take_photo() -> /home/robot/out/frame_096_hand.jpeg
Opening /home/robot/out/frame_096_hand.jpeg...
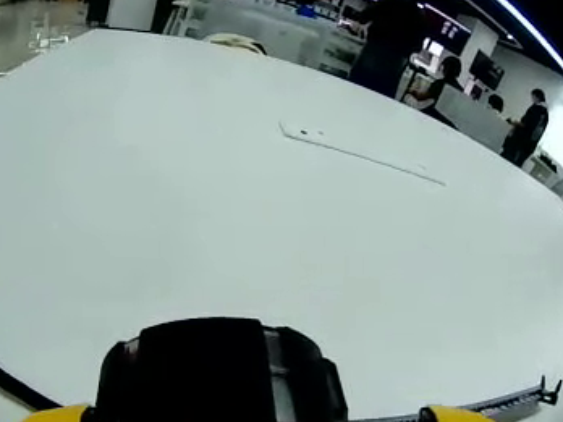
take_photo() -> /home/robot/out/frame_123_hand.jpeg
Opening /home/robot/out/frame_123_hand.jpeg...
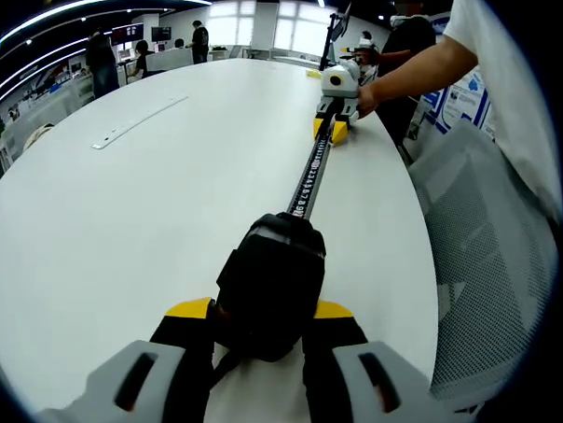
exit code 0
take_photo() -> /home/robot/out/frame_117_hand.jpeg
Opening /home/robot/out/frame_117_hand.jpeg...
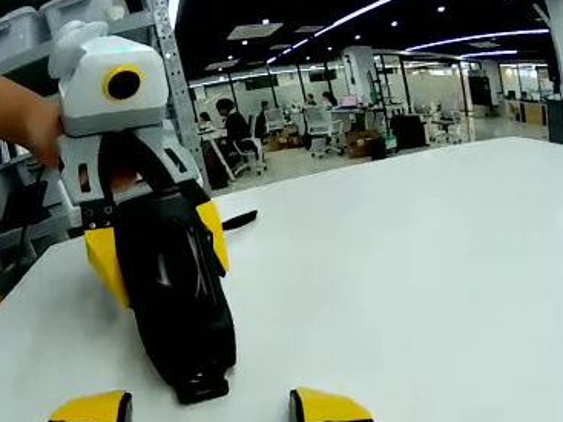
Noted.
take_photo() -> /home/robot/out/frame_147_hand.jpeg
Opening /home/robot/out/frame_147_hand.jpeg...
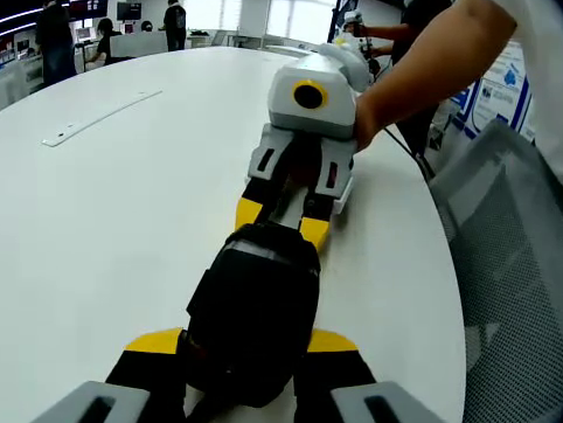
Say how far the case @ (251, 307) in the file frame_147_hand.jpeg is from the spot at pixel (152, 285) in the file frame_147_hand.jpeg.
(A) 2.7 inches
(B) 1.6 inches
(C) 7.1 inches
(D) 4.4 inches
(D)
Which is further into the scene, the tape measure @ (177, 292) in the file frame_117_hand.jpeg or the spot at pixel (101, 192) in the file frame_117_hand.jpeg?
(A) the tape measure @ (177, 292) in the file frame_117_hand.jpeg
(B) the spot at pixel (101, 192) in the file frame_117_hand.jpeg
(B)
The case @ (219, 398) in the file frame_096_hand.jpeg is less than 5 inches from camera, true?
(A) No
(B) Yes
(B)
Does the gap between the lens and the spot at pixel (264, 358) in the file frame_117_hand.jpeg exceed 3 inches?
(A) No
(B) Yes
(B)
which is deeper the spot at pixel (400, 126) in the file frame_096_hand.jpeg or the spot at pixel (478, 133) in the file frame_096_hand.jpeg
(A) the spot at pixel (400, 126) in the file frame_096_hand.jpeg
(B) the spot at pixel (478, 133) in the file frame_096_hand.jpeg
(B)
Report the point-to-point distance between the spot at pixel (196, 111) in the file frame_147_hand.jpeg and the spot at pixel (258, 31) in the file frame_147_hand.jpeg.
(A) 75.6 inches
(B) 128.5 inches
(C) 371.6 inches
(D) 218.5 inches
(D)
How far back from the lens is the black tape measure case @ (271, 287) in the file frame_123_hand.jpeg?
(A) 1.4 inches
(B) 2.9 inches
(B)
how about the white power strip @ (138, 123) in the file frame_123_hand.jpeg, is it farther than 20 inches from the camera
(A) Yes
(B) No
(B)
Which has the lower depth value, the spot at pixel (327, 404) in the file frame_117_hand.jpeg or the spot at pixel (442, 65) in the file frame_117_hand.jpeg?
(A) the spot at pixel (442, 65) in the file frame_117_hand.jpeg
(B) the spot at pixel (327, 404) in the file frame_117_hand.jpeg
(B)
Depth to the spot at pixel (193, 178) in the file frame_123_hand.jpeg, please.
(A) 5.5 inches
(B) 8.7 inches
(B)
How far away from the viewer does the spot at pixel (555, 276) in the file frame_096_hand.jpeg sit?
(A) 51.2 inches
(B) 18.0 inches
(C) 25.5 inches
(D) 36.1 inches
(B)
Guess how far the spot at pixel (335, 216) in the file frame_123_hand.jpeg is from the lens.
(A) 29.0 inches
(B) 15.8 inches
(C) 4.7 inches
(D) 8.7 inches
(D)
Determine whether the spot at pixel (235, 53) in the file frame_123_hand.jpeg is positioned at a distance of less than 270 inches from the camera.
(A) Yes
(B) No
(A)
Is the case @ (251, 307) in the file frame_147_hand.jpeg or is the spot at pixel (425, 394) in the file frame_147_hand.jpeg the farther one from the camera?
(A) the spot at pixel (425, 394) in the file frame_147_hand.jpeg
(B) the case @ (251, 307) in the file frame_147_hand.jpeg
(A)
